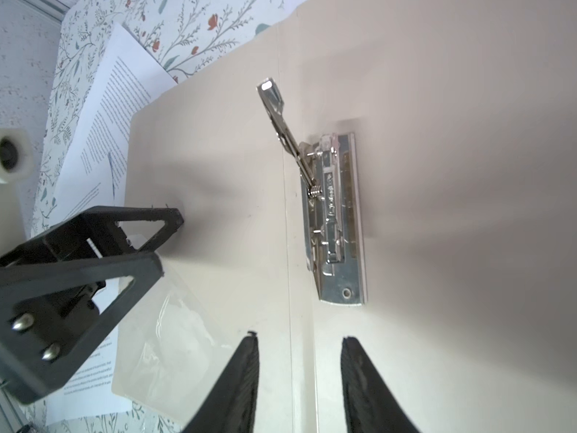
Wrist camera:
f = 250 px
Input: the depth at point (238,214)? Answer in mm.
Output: 204 millimetres
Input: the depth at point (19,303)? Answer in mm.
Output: 133 millimetres
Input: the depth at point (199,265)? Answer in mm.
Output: 226 millimetres
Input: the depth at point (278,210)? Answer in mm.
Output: 182 millimetres
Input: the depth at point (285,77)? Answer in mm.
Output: 190 millimetres
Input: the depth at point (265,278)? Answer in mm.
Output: 184 millimetres
